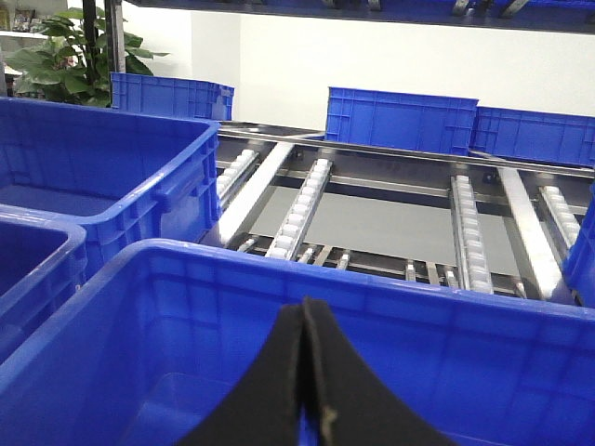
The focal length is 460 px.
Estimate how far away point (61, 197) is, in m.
0.81
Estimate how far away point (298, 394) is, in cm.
8.1
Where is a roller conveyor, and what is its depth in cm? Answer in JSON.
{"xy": [540, 200], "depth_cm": 95.3}
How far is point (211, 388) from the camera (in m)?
0.47
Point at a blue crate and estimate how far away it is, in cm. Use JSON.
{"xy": [137, 93], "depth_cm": 182.9}
